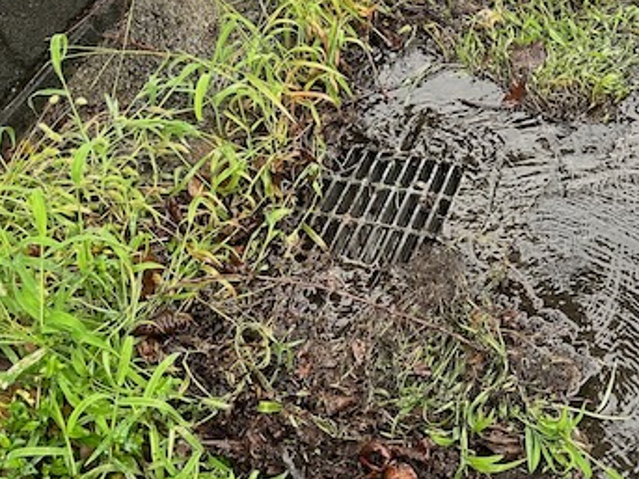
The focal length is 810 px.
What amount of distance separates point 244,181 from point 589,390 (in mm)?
1213

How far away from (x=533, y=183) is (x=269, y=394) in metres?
1.02

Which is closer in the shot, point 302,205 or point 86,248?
point 86,248

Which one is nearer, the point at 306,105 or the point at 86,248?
the point at 86,248

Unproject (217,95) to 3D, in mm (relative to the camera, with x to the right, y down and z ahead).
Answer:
(-316, -450, 2554)

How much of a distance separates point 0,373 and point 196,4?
166 cm

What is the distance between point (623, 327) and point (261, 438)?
97 cm

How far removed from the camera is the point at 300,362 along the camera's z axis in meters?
2.14

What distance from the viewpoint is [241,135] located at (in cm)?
267

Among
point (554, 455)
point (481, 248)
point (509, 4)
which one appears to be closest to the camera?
point (554, 455)

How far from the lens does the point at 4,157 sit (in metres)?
2.69

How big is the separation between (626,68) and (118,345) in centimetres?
180

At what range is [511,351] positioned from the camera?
208 cm

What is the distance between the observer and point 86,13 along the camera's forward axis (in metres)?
2.92

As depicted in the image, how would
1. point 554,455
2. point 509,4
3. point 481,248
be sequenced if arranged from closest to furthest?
point 554,455 → point 481,248 → point 509,4

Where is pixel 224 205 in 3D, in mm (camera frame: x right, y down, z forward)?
(-282, -104, 2485)

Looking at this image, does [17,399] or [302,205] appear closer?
[17,399]

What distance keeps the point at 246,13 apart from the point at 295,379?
1488 mm

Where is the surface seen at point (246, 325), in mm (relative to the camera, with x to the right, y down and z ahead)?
(-188, 226, 2200)

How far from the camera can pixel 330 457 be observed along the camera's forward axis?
6.45 ft

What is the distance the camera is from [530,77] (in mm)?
2647

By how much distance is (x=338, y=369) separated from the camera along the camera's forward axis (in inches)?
83.2

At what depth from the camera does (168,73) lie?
112 inches
